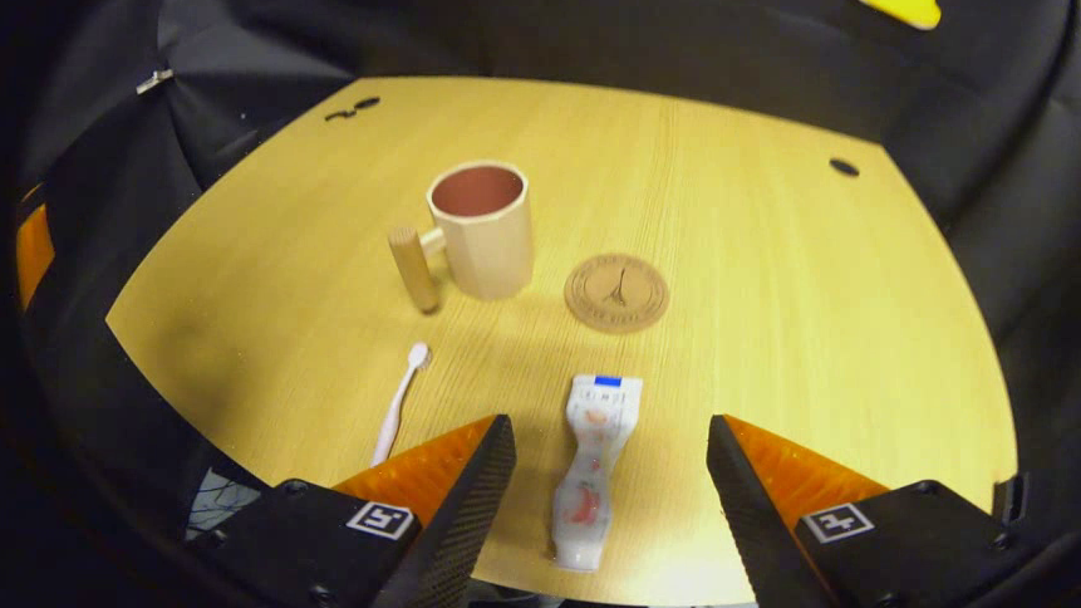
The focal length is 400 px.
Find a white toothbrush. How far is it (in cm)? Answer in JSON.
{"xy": [401, 400], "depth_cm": 24.7}
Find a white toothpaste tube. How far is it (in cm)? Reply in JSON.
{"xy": [591, 465], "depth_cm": 20.7}
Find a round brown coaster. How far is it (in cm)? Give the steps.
Location: (617, 292)
Edges: (564, 289), (668, 297)
Apparent size = √((668 - 564)² + (297 - 289)²) = 104 px
Actual size ≈ 8.9 cm
Depth = focal length × actual size / apparent size = 400 × 8.9 / 104 = 34.2 cm
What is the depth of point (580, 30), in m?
0.567
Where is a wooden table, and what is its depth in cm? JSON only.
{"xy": [775, 313], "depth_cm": 32.9}
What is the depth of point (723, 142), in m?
0.551
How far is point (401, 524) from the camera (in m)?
0.060
